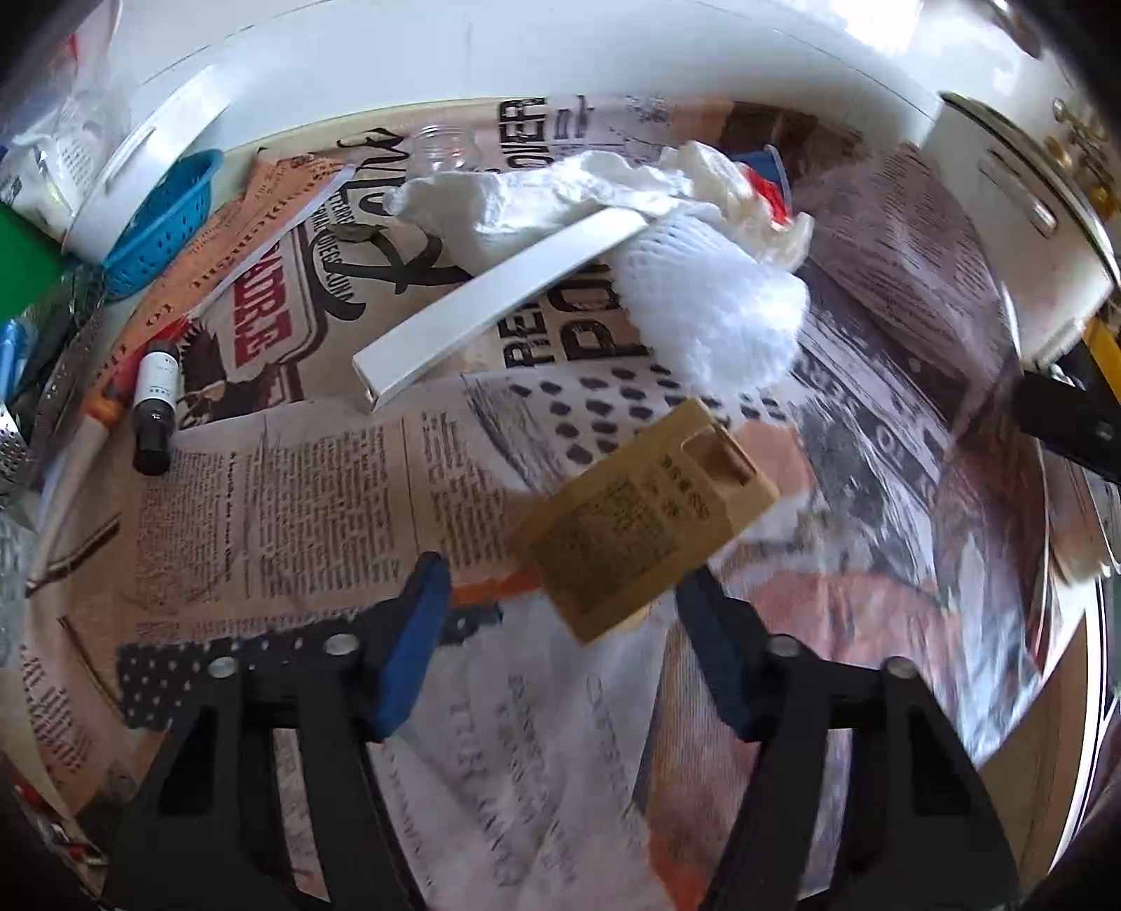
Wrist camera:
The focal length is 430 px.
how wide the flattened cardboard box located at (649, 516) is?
About 0.036 meters across.
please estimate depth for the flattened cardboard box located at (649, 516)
Close to 0.103 meters.
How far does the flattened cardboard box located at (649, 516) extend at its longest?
close to 0.064 meters
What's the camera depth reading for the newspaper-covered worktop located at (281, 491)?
Estimated at 0.143 meters.
